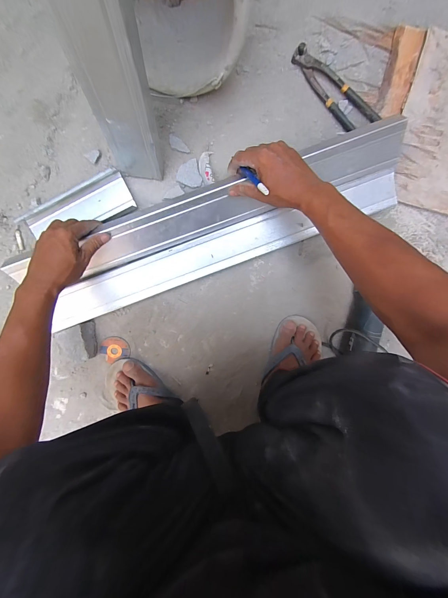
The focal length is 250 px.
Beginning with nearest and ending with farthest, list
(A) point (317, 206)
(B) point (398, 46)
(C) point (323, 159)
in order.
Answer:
(A) point (317, 206) → (C) point (323, 159) → (B) point (398, 46)

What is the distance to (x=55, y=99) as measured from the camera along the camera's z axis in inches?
18.53

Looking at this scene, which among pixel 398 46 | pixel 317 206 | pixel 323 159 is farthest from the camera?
pixel 398 46

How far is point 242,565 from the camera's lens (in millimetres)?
184

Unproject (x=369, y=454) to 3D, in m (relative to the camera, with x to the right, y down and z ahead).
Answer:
(0.083, 0.089, 0.142)

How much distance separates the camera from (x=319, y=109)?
1.629ft

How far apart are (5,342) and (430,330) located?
50.6 centimetres

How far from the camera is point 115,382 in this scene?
1.813 feet

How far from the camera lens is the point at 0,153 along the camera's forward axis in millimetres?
481

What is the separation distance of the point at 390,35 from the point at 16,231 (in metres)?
0.826

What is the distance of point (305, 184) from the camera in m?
0.350

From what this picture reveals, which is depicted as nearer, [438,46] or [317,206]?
[317,206]

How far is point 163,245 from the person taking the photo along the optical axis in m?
0.485

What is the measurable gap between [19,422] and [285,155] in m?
0.510

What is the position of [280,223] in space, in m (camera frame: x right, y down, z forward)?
(0.112, -0.147, 0.490)

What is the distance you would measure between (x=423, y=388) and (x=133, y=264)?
478 mm

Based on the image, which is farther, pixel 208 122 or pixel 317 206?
pixel 208 122

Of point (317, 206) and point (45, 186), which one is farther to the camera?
point (45, 186)

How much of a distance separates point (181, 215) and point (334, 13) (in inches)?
19.12

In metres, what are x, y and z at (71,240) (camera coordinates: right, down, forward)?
(-0.242, -0.093, 0.396)

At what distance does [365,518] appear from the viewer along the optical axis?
136 mm

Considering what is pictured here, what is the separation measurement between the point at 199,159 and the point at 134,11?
248 mm

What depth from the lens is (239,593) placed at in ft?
0.552
